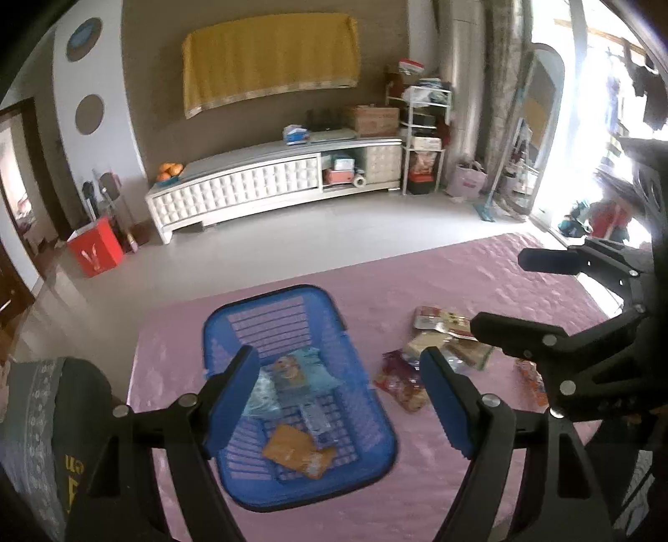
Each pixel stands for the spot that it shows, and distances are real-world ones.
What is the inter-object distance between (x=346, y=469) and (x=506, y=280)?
0.529m

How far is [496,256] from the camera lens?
58.3 cm

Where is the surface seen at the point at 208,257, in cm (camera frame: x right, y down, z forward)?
(-73.8, -12.6, 133.4)

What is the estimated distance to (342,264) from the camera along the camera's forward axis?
126.3cm

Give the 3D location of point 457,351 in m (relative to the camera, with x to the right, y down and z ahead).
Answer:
(0.207, 0.125, 0.395)

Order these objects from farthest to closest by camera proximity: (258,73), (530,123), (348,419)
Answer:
(530,123) → (258,73) → (348,419)

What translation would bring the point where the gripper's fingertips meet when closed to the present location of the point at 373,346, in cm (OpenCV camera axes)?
(6.2, 8.0, 29.1)

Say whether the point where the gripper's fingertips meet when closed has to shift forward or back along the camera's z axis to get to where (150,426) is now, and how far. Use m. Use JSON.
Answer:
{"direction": "back", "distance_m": 0.076}

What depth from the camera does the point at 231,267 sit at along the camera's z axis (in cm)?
126.0

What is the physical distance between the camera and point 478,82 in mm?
1204

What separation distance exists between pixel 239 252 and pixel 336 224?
58.5cm

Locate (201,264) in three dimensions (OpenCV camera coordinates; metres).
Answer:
(-0.757, -0.078, 1.288)

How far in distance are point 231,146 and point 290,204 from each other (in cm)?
61.9

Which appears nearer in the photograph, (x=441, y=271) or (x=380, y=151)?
(x=441, y=271)

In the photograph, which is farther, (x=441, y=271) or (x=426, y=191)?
(x=426, y=191)

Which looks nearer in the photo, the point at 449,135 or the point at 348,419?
the point at 348,419

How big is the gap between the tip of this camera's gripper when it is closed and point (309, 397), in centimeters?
24.8

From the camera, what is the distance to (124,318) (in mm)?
1017

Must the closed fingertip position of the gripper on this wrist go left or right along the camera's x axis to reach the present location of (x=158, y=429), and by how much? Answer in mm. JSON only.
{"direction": "left", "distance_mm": 55}

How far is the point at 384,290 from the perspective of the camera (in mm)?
514

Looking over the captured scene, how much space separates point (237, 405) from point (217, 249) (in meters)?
1.472

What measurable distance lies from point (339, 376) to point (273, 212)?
149.5cm

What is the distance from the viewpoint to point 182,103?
3.791 feet

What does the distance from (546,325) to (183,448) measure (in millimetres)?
142

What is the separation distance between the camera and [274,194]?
4.999 ft

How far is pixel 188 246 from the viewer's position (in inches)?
55.75

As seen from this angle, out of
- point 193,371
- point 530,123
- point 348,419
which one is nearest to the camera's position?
point 348,419
